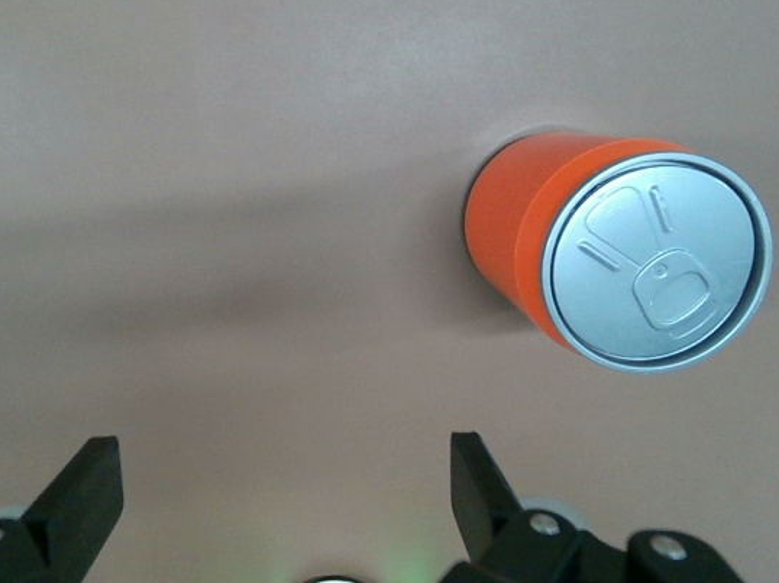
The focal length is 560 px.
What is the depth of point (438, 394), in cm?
64.6
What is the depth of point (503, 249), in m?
0.476
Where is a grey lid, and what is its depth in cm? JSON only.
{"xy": [656, 264], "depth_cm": 39.9}
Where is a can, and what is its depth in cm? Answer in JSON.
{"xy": [630, 246], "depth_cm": 39.7}
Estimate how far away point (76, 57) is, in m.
0.568
